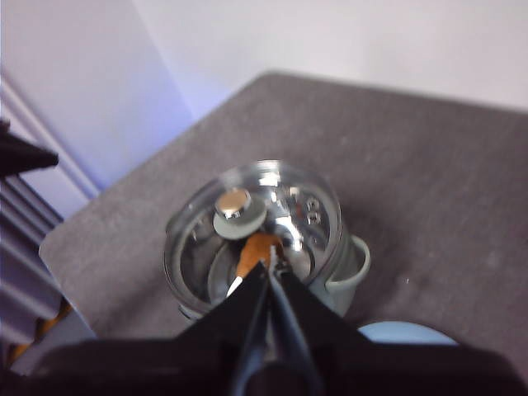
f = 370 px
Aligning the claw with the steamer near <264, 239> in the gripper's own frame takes 0.3 inches left and 6.6 inches down.
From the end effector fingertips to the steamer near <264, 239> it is 14.9 inches.
